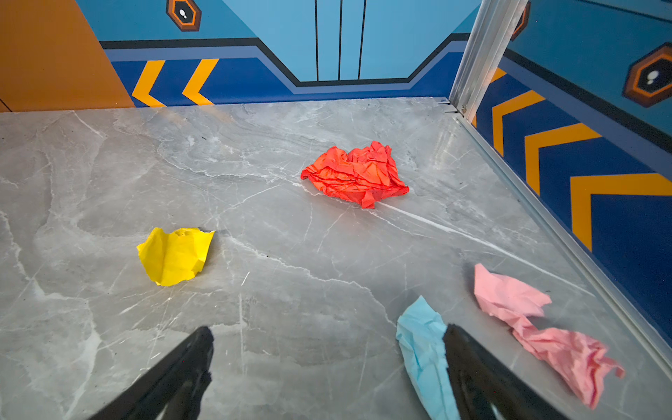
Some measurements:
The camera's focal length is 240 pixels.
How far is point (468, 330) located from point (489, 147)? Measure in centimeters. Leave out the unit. 29.9
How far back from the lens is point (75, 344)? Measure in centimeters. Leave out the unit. 16.2
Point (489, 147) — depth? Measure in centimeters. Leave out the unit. 36.6
